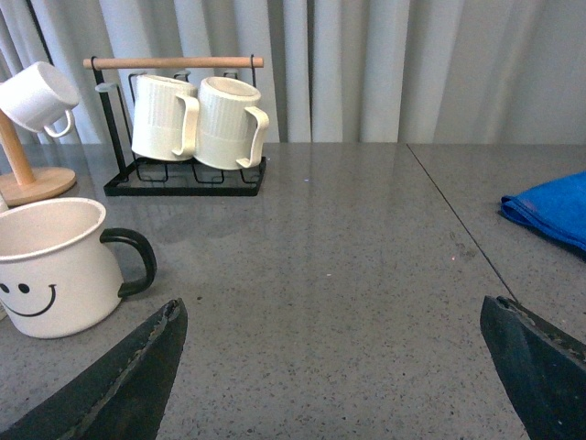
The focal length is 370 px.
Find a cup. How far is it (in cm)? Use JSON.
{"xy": [55, 266], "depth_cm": 25.7}
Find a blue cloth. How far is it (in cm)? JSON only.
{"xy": [549, 211], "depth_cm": 41.9}
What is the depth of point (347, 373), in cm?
26.1
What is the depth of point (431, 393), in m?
0.246
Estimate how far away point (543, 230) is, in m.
0.405
